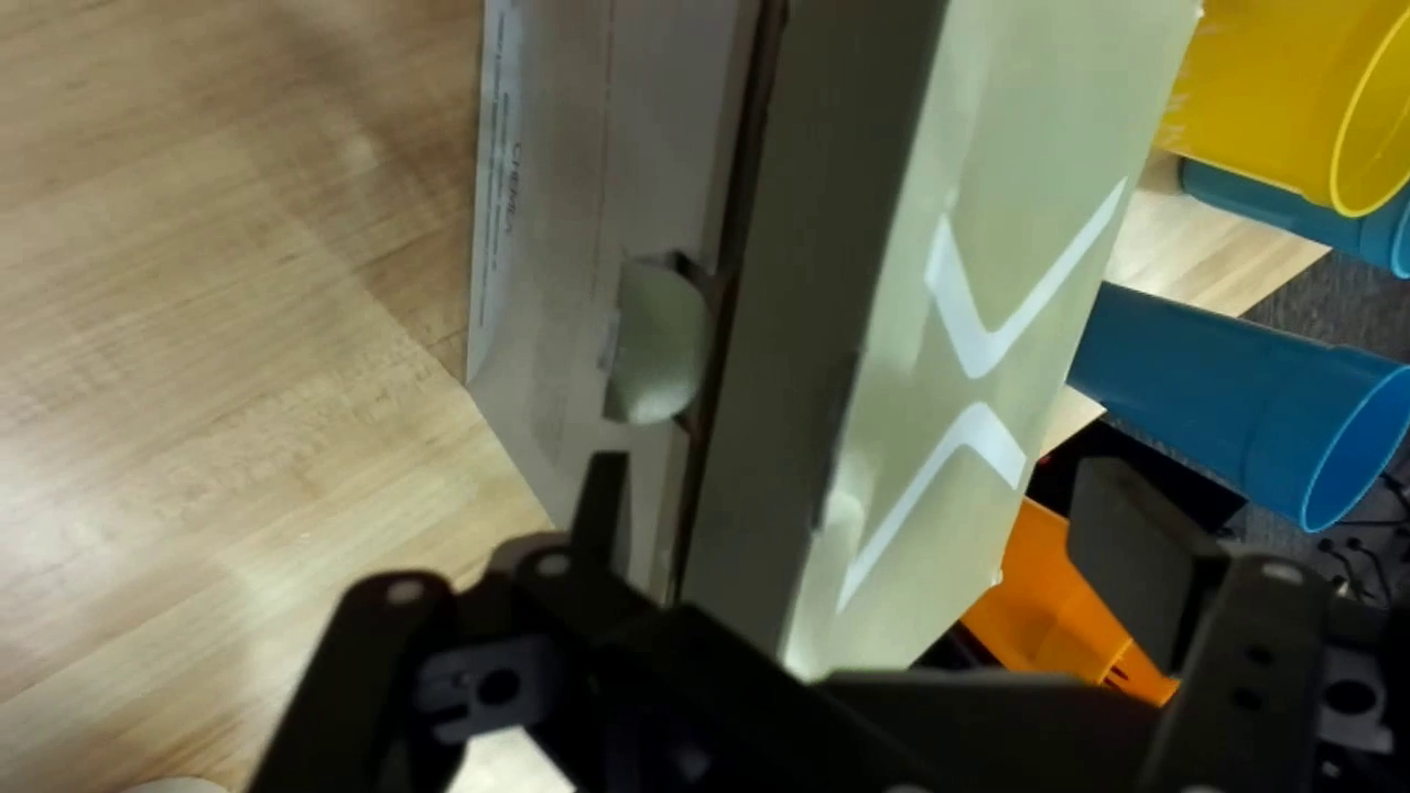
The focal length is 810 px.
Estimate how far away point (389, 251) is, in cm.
26.4
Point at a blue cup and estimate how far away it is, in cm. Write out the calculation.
Location: (1245, 406)
Endpoints: (1215, 477), (1263, 327)
Size in pixels = sqrt((1263 - 1215)**2 + (477 - 327)**2) = 157 px
Actual size ~ 7.8 cm
Depth = focal length * actual size / size in pixels = 810 * 7.8 / 157 = 40.2 cm
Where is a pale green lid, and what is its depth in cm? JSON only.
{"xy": [990, 276], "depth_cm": 14.4}
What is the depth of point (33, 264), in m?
0.219
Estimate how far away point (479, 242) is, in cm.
27.3
